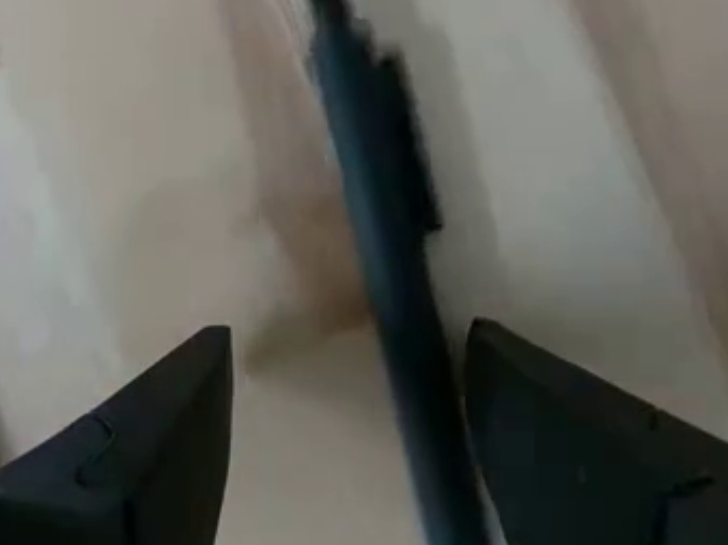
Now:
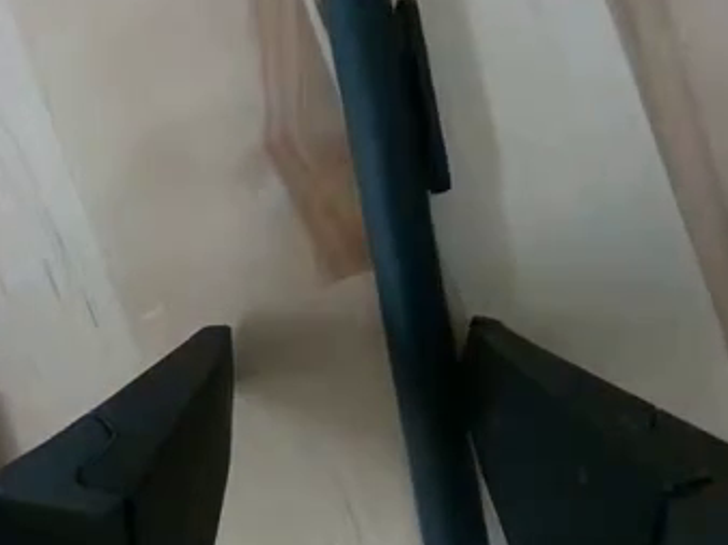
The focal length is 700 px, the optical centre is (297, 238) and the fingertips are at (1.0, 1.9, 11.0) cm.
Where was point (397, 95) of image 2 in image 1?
[382, 146]
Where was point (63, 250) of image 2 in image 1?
[70, 313]
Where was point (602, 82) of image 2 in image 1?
[586, 119]
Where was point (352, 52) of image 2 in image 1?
[340, 108]
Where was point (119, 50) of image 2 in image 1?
[114, 119]
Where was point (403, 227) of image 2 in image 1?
[397, 262]
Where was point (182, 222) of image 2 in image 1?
[181, 280]
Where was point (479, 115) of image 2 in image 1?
[467, 154]
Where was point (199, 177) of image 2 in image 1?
[196, 237]
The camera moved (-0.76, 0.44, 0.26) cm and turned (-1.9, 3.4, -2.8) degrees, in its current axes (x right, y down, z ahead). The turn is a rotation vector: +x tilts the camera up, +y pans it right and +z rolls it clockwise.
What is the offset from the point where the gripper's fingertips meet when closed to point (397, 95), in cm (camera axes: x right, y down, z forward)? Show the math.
In image 1: (382, 146)
Lens distortion: small
With the camera's turn undone = (382, 146) rotated by (1.9, -3.4, 2.8) degrees = (345, 126)
Parallax in x = 345 - 397 = -52 px
Pixels from centre = 345 - 297 = 48 px
Depth = (focal length * move right - pixels from centre * move ahead) / parallax = (700 * (-0.76) - 48 * 0.26) / (-52) = (-532 - 12.48) / (-52) = -544.48 / (-52) = 10.5 cm
Right of the camera = (x - centre x) * depth / focal length = (397 - 297) * 10.5 / 700 = 1.5 cm
Down from the camera = (y - centre y) * depth / focal length = (95 - 238) * 10.5 / 700 = -2.1 cm
Offset = (right, down, depth) - fingertips = (1.5, -2.1, 10.5) - (1.0, 1.9, 11.0) = (0.5, -4.0, -0.5) cm
If I closed now, would that point be between the fingertips? no
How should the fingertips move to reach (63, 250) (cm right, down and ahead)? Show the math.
In image 1: (70, 313)
Lens distortion: small
With the camera's turn undone = (70, 313) rotated by (1.9, -3.4, 2.8) degrees = (21, 279)
Parallax in x = 21 - 63 = -42 px
Pixels from centre = 21 - 297 = -276 px
Depth = (focal length * move right - pixels from centre * move ahead) / parallax = (700 * (-0.76) - (-276) * 0.26) / (-42) = (-532 - (-71.76)) / (-42) = -460.24 / (-42) = 11.0 cm
Right of the camera = (x - centre x) * depth / focal length = (63 - 297) * 11.0 / 700 = -3.7 cm
Down from the camera = (y - centre y) * depth / focal length = (250 - 238) * 11.0 / 700 = 0.2 cm
Offset = (right, down, depth) - fingertips = (-3.7, 0.2, 11.0) - (1.0, 1.9, 11.0) = (-4.7, -1.7, 0.0) cm
If I closed now, would that point be between the fingertips? maybe
